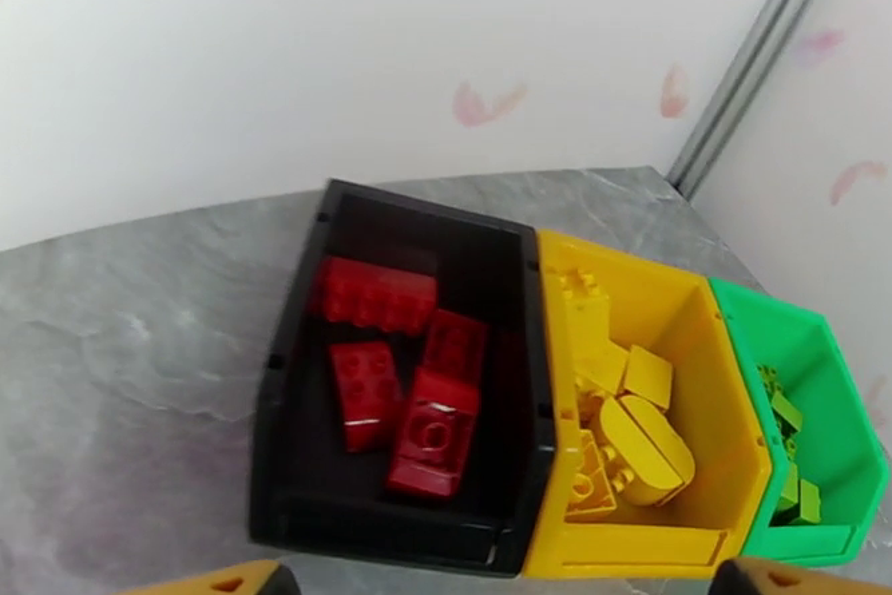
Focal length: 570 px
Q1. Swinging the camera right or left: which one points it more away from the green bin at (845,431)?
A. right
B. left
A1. B. left

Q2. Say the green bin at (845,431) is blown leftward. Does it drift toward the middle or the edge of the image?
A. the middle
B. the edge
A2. A. the middle

